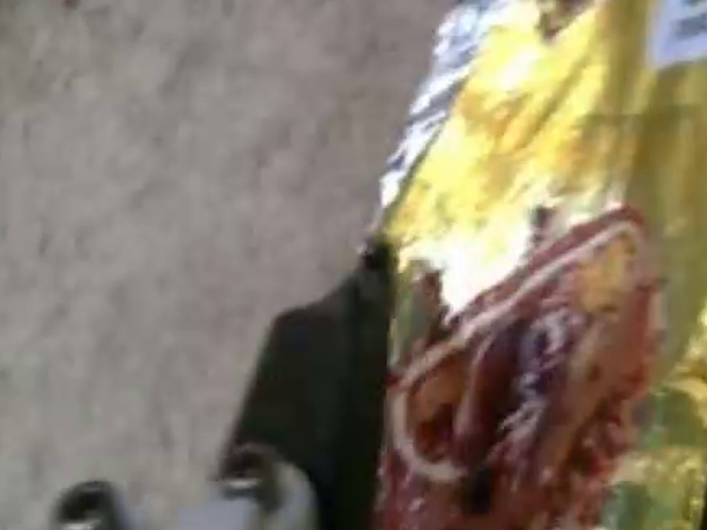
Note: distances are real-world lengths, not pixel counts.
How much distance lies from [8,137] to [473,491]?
153 millimetres

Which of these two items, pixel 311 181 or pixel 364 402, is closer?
pixel 364 402

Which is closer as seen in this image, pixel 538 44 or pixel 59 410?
pixel 538 44

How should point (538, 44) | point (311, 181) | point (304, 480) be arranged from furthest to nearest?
point (311, 181)
point (538, 44)
point (304, 480)

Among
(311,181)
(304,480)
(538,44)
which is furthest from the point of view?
(311,181)

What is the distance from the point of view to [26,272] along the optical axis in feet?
0.64

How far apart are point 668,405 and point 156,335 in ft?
0.35

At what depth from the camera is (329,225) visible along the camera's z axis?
15.6 centimetres

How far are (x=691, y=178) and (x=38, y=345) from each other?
0.14 meters

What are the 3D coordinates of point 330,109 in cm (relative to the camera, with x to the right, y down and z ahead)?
(-0.4, -2.4, 16.5)

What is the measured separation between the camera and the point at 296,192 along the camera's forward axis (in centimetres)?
16.2

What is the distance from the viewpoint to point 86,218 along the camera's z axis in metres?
0.19

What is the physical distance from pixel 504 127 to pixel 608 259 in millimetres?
24

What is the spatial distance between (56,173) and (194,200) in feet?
0.14

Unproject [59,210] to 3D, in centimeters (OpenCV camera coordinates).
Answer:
(-6.7, -0.9, 19.5)

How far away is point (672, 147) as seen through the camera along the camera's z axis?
10.5 cm

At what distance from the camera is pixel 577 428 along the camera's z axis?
0.338 ft

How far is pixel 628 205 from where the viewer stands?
4.19 inches

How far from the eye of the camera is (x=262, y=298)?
15.9 cm

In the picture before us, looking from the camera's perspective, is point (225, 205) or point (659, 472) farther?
point (225, 205)

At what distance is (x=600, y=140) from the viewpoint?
111mm

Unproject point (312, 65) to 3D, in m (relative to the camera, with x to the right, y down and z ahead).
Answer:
(-0.008, -0.031, 0.171)

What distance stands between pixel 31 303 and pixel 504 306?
4.79 inches
